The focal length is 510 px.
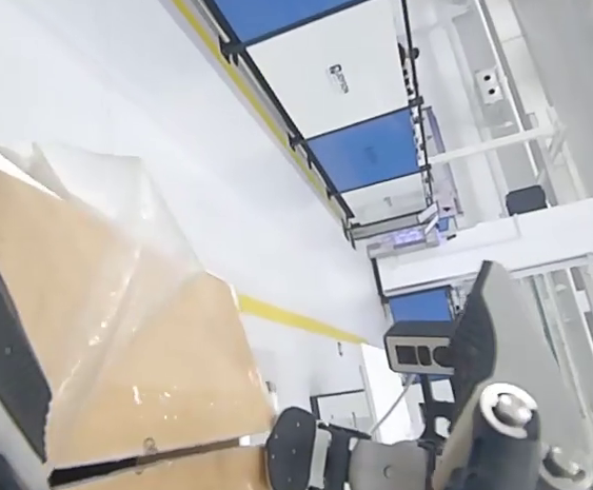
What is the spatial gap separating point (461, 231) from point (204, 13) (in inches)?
166.05

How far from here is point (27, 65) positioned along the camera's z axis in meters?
1.329

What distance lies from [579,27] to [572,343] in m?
3.860

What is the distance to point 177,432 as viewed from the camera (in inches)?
10.17

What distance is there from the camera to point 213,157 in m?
2.571

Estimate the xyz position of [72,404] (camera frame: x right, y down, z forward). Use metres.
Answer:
(-0.090, 0.065, 0.193)

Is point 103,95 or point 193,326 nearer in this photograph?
point 193,326

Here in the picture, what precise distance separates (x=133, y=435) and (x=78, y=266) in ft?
0.271

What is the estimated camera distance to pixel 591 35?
6.421 m

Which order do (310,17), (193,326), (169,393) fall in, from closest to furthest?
(169,393) → (193,326) → (310,17)

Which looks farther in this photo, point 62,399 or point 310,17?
point 310,17

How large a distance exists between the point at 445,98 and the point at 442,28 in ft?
2.956

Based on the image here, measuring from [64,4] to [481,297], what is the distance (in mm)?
1833

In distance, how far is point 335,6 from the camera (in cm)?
288.3

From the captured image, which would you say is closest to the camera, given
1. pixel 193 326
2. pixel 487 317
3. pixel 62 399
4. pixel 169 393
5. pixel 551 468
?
pixel 551 468

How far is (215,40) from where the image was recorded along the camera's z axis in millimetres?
2935

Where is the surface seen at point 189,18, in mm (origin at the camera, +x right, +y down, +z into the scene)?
(-568, -1210, 2613)

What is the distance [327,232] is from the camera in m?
4.890

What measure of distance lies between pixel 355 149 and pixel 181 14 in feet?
7.296

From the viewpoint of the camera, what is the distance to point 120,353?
238mm

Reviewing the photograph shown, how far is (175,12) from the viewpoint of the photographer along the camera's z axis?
244.7cm

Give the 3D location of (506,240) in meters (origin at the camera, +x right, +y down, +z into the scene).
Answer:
(2.170, -0.043, 5.536)

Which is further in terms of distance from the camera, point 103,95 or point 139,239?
point 103,95
